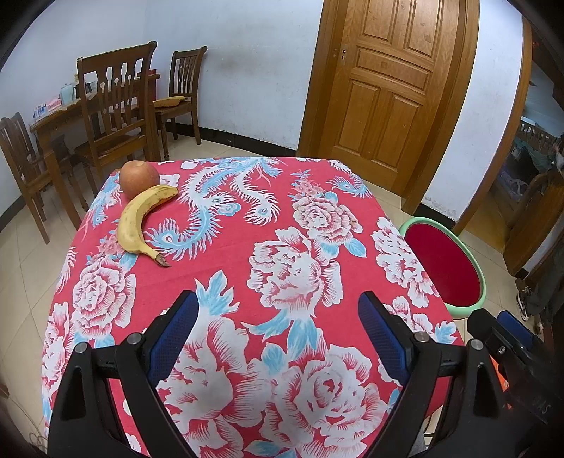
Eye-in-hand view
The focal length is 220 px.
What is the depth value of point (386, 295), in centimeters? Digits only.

25.5

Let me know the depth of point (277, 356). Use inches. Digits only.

7.5

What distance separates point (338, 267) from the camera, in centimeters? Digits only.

28.1

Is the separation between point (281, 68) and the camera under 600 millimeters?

Nope

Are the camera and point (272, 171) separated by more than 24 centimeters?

Yep

